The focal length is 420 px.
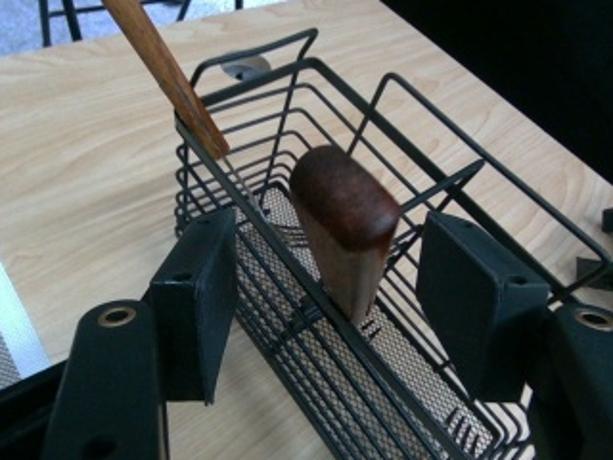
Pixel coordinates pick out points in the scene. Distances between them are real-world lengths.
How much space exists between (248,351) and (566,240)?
304 mm

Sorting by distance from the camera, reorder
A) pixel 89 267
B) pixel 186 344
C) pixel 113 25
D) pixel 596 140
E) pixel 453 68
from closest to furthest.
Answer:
pixel 186 344, pixel 89 267, pixel 453 68, pixel 596 140, pixel 113 25

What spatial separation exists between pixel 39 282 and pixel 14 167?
93 millimetres

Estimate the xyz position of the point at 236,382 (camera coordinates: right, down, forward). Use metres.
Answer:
(-0.040, 0.087, 0.235)

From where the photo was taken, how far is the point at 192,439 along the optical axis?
213 mm

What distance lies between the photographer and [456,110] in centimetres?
44.6

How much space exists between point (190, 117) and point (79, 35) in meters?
0.93

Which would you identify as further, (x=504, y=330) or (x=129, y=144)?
(x=129, y=144)

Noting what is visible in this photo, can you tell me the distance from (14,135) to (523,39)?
1295 millimetres

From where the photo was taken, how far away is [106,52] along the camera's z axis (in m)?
0.36

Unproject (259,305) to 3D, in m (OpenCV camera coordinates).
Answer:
(-0.030, 0.048, 0.262)

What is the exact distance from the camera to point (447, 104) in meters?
0.45

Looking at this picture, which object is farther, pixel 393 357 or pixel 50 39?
pixel 50 39

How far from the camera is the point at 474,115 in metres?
0.45

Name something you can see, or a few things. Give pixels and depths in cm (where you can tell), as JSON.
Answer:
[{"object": "wire basket", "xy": [343, 250]}, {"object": "dark wooden handle", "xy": [341, 225], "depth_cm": 5.6}]

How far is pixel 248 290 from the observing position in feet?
0.87

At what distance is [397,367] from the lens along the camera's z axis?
0.26m

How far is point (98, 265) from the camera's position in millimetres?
252
